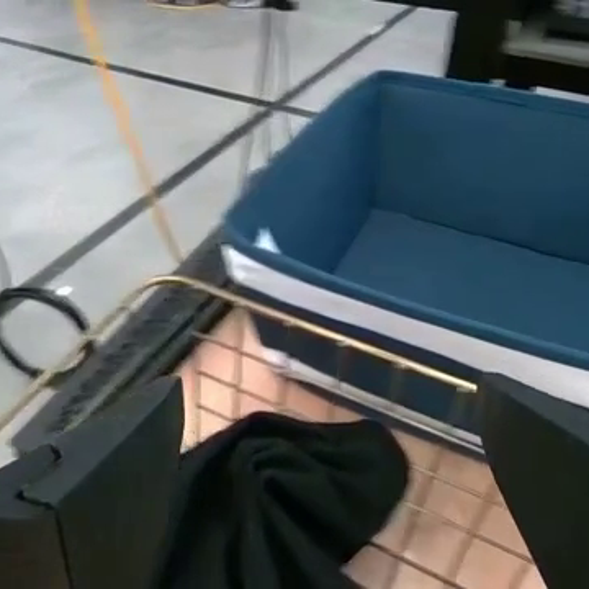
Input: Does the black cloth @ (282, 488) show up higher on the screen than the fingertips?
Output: no
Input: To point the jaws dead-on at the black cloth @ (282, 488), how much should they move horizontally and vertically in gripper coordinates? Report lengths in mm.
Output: left 8; down 113
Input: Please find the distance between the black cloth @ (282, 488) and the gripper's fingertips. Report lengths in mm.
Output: 155
